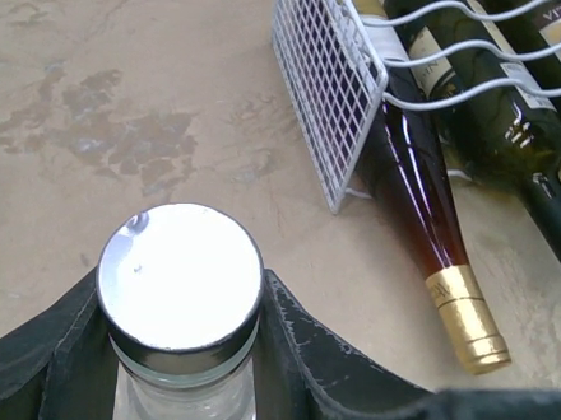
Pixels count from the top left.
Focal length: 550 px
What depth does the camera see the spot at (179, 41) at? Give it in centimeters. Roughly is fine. 52 cm
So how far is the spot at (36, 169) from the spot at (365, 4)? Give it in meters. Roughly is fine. 0.29 m
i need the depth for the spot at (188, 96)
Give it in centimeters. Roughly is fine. 48 cm
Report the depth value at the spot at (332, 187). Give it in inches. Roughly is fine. 16 in
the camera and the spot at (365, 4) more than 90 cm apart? no
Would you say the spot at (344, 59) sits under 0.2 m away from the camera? no
